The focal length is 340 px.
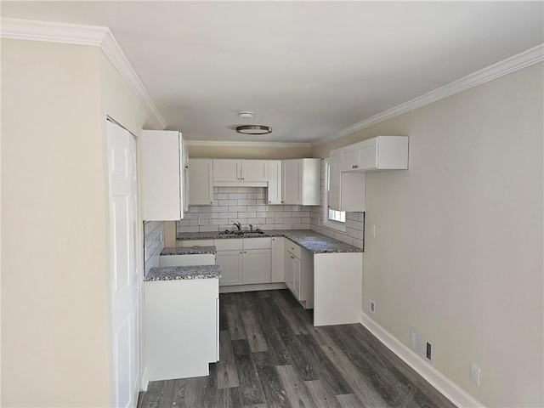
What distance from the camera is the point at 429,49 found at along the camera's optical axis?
184 cm

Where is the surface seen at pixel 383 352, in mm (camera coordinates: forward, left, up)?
(3334, -1084, -1438)

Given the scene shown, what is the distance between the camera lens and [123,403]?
2.06 metres

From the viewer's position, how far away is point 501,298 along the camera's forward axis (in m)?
2.14

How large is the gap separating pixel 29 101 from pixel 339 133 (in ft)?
11.7

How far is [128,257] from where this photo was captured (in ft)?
7.29

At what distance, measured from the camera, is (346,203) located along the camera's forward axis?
3914 mm

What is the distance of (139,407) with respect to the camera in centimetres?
249

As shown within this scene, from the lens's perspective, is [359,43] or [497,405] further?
[497,405]

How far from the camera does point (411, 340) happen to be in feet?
10.0

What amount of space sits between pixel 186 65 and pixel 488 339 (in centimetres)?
259

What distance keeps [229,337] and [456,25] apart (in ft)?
11.1

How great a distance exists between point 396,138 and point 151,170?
2.14 meters

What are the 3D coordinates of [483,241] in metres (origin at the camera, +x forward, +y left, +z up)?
(2.27, -1.40, -0.25)

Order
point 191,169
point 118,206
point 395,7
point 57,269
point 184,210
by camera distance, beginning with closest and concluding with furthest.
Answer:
point 395,7 → point 57,269 → point 118,206 → point 184,210 → point 191,169

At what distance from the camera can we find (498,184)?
215 centimetres

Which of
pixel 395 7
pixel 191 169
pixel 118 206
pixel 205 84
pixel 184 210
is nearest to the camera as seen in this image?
pixel 395 7

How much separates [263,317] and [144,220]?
2.19m

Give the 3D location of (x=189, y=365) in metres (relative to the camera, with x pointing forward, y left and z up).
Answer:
(2.91, 0.70, -1.37)

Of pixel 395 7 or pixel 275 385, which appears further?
pixel 275 385

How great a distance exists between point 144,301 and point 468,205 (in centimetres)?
256

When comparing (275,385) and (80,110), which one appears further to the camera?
(275,385)

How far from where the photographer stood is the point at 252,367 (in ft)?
10.1
